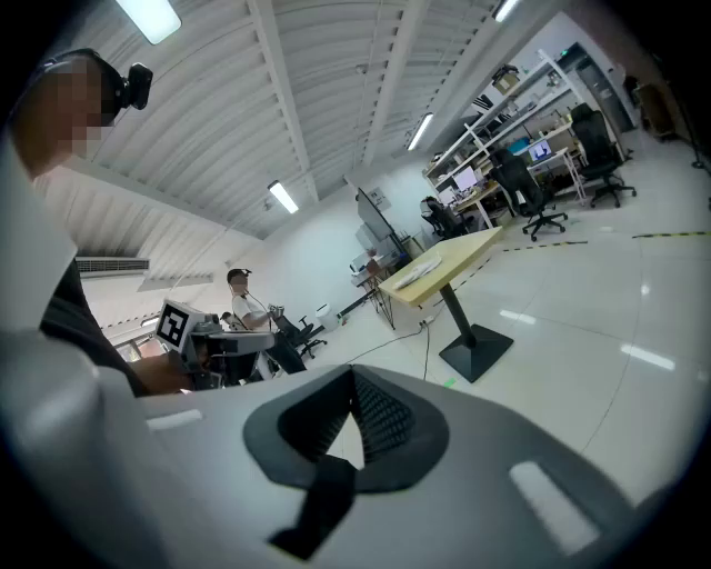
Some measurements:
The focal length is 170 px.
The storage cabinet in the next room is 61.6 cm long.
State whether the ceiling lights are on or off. The ceiling lights are on.
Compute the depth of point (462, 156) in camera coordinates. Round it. 2.9 metres
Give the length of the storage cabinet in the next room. The storage cabinet in the next room is 61.6 cm long.
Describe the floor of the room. The floor is pale, smooth and shiny, with reflections of the lights on it.
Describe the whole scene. This is a tilted wide-angle view of a bright indoor workspace with a white ribbed ceiling. A light wooden-topped table on a black pedestal stands near the middle, with desks, screens, shelves and black office chairs behind it. Two people are on the left, and a grey gripper with dark fingers fills the bottom of the view.
